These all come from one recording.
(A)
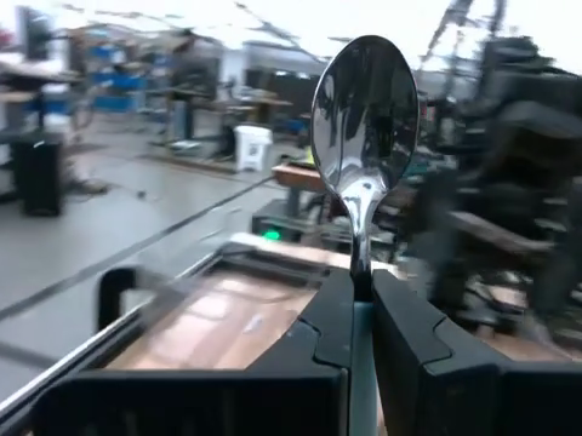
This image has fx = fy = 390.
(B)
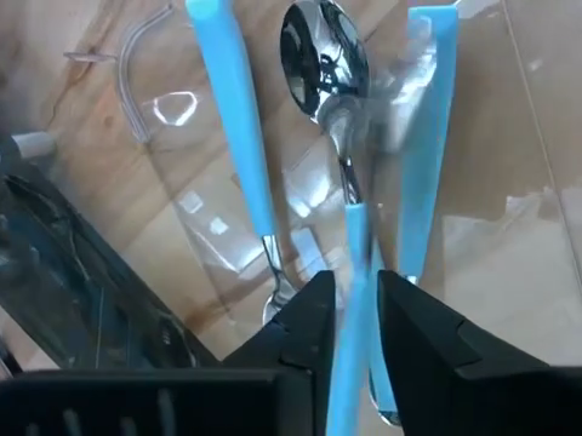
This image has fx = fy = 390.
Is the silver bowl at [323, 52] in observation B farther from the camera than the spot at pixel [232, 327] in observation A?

no

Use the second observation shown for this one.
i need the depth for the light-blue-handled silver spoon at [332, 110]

roughly 12.7 cm

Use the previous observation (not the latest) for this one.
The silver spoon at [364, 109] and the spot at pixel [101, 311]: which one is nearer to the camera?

the silver spoon at [364, 109]

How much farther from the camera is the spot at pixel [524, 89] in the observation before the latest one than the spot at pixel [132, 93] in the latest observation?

9.7 cm

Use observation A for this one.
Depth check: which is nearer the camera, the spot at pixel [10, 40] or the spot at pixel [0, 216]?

the spot at pixel [0, 216]

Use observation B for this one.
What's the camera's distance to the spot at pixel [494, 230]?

roughly 14.0 cm

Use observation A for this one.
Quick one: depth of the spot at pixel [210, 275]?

roughly 61.4 cm

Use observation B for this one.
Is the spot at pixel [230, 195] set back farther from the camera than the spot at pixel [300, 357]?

yes

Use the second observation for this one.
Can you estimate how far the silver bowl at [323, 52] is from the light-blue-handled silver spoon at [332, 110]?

roughly 1.8 cm

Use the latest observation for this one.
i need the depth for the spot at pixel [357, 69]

roughly 12.3 cm

